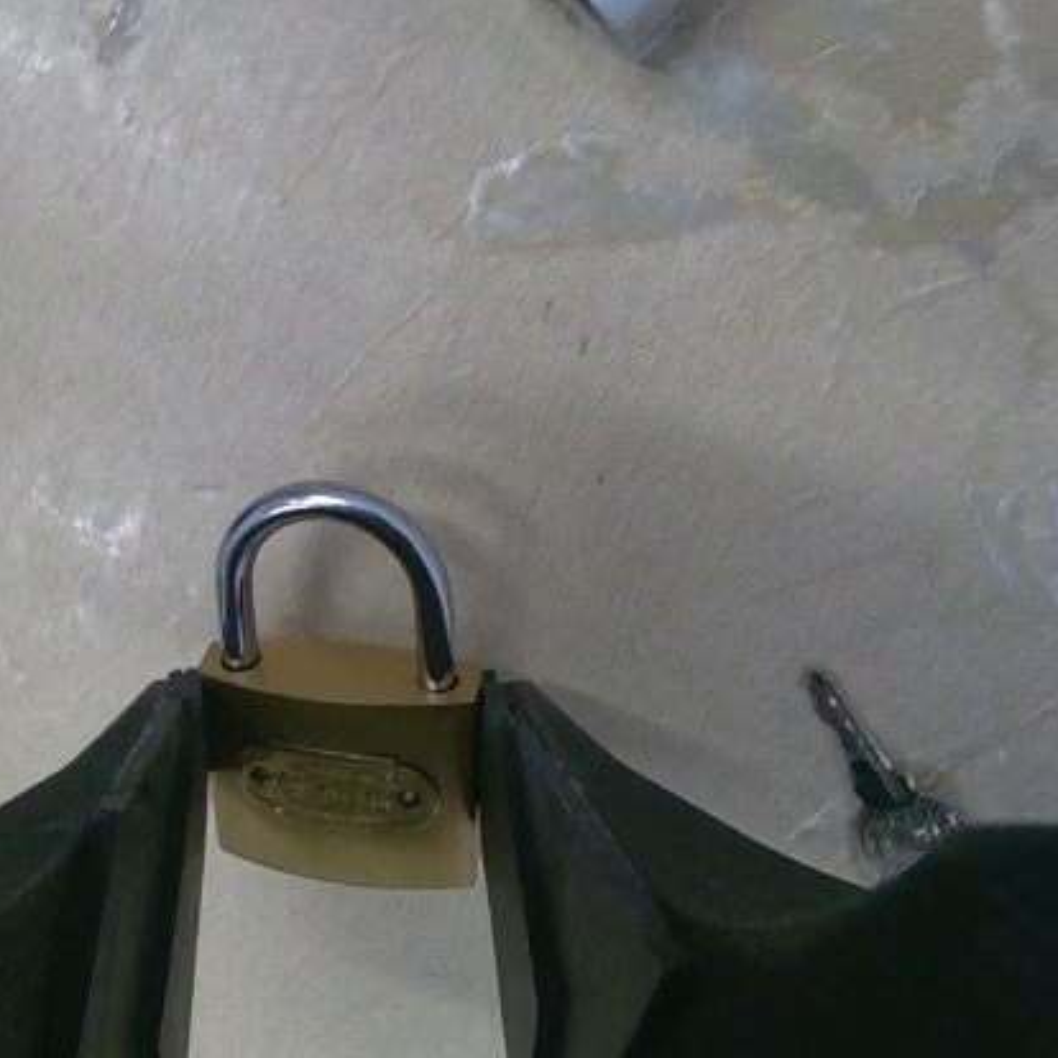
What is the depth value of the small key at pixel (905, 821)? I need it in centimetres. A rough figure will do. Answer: 15 cm
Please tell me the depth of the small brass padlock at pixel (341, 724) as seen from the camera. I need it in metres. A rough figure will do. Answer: 0.14 m
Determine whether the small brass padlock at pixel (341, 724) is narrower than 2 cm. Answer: No
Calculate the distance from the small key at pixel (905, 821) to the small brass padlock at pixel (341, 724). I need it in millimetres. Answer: 80 mm
